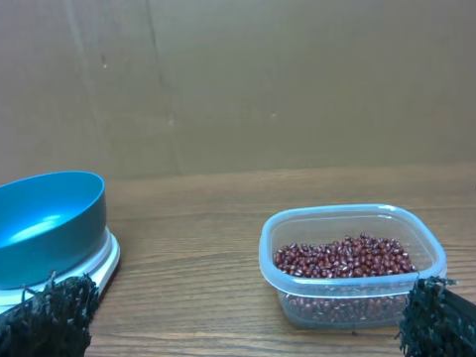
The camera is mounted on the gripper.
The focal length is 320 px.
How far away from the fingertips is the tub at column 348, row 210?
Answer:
274 mm
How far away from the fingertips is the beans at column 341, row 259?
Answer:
241 mm
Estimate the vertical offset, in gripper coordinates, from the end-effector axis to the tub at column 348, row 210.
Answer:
107 mm down
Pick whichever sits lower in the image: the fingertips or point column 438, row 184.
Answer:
the fingertips
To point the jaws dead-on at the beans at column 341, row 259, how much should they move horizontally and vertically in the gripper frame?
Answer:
84 mm to the right, 133 mm down
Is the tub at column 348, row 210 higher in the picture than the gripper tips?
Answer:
yes
